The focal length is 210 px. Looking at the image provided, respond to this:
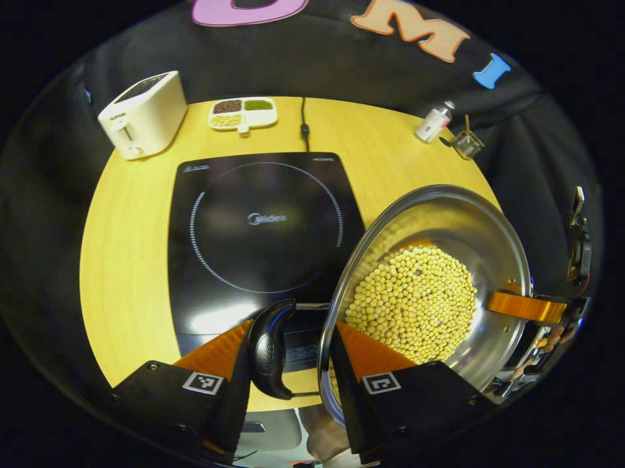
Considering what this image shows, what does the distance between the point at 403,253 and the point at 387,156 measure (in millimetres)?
347

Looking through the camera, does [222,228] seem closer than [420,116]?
Yes

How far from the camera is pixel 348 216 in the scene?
284 millimetres

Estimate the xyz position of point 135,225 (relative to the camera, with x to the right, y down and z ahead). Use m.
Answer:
(-0.262, -0.016, 0.228)

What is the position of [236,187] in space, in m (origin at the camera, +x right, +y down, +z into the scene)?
(-0.102, -0.072, 0.260)

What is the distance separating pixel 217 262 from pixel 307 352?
0.155m

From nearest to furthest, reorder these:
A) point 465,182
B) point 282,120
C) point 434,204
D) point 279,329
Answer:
point 279,329 → point 434,204 → point 282,120 → point 465,182

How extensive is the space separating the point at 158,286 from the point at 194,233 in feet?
0.327

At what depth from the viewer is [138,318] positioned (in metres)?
0.183

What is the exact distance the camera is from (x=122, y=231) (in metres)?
0.218

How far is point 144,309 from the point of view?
192 mm

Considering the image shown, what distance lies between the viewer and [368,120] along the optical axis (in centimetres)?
49.4

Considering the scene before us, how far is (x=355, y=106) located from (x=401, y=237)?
1.815ft

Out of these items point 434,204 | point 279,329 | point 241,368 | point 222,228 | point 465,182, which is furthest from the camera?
point 465,182

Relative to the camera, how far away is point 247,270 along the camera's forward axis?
8.76 inches

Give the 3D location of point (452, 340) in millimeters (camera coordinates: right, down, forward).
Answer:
(167, 136, 169)

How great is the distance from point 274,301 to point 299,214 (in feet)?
0.420

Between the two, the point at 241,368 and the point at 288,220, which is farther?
the point at 288,220

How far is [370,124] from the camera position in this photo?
48.8 cm

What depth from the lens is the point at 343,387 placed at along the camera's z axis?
0.236 feet

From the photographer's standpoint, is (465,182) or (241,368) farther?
(465,182)

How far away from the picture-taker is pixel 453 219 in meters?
0.187

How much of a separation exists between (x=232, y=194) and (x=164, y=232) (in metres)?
0.116
